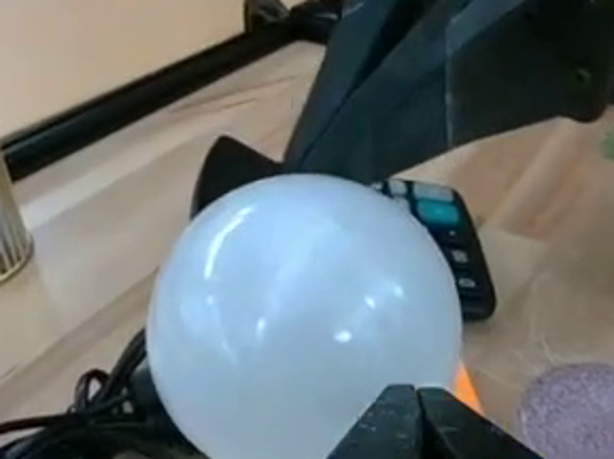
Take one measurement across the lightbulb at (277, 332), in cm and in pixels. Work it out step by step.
True size ≈ 5.8 cm
Opposite edges: (169, 411), (424, 227)
Apparent size = √((424 − 169)² + (411 − 227)²) = 314 px
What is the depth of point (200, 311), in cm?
11.7
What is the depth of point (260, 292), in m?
0.115
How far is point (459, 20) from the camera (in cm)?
13.8
